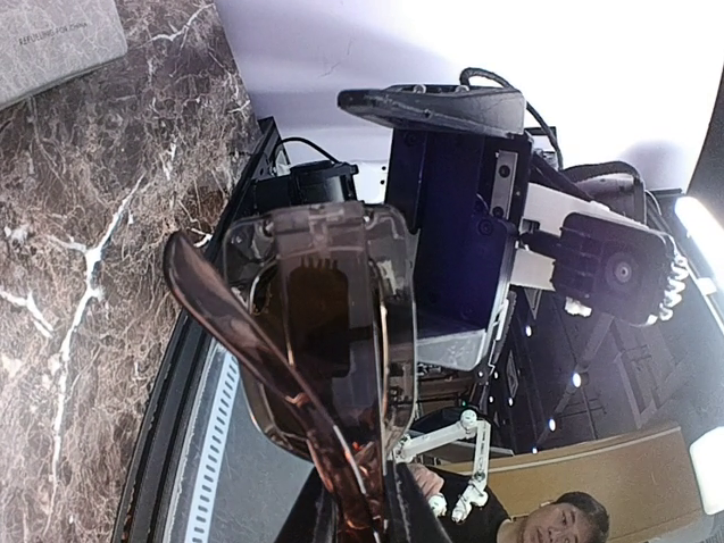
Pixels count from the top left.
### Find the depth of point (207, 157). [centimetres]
Close to 42.3 centimetres.

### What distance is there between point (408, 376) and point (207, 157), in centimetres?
I'd say 41.4 centimetres.

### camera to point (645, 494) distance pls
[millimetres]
It's 1860 millimetres away.

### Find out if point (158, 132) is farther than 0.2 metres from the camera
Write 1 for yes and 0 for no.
1

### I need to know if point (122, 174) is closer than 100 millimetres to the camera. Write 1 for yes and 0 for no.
0

